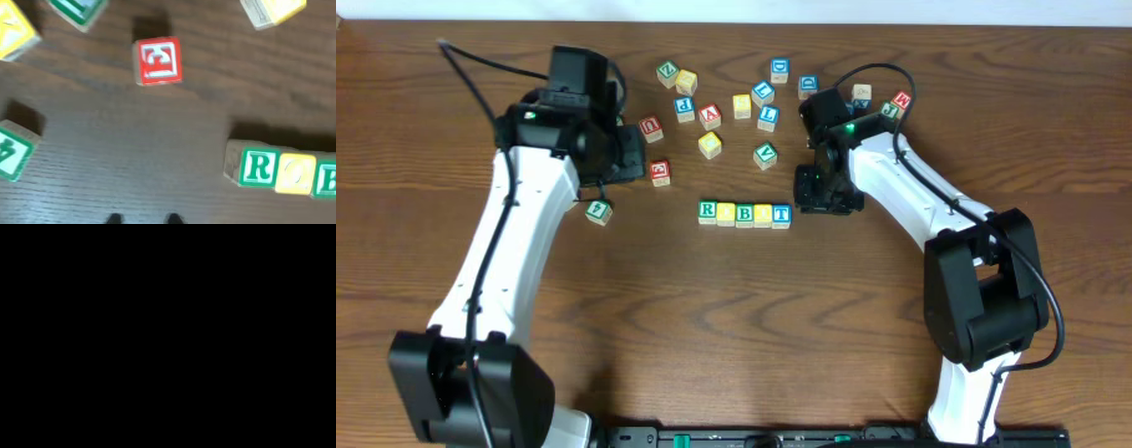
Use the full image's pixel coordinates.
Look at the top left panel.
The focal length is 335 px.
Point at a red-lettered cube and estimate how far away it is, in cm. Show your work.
Pixel: (158, 61)
Edges: (133, 63), (180, 59)
Apparent size = √((180 - 133)² + (63 - 59)²) = 47 px
True size ≈ 3.3 cm
Depth = focal length · true size / apparent size = 335 · 3.3 / 47 = 23.5 cm
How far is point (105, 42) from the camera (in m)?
0.252
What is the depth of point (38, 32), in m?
0.245
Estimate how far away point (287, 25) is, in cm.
27.1
